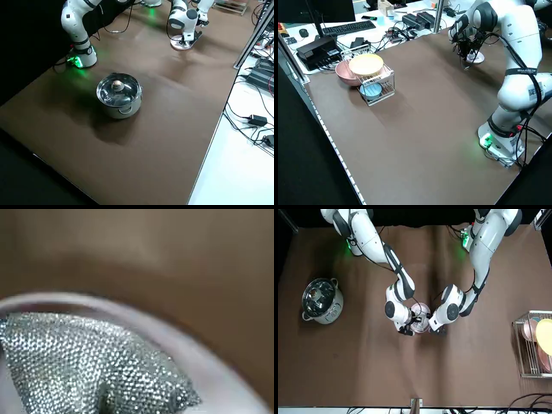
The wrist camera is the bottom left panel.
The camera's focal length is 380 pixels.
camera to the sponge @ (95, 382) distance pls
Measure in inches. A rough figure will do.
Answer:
6 in
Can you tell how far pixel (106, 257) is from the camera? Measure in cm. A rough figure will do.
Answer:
15 cm
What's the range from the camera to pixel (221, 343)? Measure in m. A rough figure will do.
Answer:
0.14 m
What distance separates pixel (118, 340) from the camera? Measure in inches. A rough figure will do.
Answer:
6 in
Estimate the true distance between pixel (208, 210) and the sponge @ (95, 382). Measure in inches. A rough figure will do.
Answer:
3 in
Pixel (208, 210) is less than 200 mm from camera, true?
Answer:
Yep
